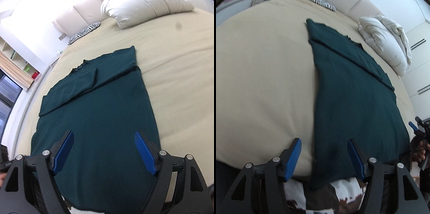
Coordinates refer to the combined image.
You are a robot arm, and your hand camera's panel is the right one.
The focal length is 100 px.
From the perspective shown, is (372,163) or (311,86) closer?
(372,163)

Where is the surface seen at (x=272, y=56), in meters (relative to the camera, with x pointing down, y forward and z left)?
(-0.084, 0.136, 0.082)

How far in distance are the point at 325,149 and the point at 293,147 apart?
50 millimetres

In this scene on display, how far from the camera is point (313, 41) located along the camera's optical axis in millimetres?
209

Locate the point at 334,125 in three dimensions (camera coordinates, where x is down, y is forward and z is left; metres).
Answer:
(0.026, 0.145, -0.017)

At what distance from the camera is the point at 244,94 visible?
0.307 feet

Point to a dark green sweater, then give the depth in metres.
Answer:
(348, 90), 0.198 metres

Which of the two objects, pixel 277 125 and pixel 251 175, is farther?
pixel 277 125

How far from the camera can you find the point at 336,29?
1.274 feet

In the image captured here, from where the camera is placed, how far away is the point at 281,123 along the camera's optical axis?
0.109 meters

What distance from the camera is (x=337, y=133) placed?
14.3 cm

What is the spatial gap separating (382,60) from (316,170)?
0.893m

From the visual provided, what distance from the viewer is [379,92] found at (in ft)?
0.997

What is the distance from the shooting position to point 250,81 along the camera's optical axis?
0.338 feet

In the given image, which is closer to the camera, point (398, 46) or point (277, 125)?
point (277, 125)

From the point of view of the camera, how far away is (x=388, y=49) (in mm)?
578

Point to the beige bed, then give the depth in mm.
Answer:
(249, 82), 102 mm

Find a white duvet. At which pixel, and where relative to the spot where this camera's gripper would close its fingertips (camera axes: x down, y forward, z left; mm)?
(384,41), offset (-566, 416, -471)

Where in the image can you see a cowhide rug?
(340, 197)

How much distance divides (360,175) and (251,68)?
0.179 m

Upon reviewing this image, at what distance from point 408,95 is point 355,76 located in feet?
6.442
